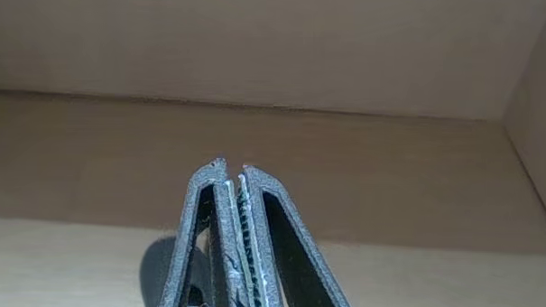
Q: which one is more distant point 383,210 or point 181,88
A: point 181,88
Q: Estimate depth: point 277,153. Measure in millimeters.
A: 1170 mm
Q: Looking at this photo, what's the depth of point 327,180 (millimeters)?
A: 1129 mm
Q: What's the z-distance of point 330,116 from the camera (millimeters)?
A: 1287 mm
